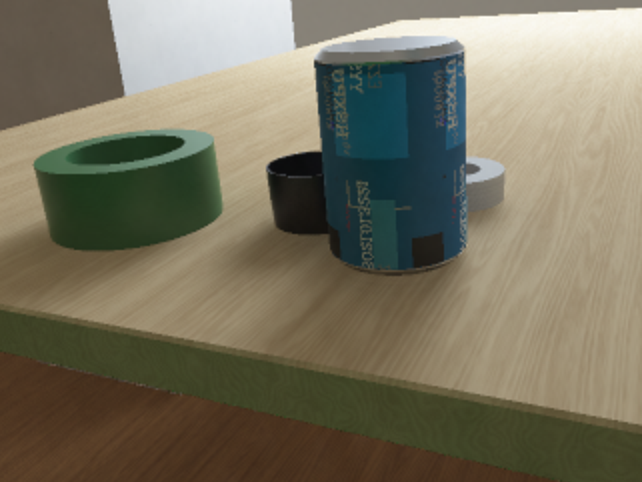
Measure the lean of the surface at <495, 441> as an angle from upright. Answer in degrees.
0
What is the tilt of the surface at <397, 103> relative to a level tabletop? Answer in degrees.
90
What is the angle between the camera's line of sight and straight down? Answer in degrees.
68
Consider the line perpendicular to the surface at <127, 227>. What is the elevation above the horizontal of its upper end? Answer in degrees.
0
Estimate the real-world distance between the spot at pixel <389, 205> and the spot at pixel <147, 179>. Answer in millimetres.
153
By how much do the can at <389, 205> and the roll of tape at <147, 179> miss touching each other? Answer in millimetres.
94
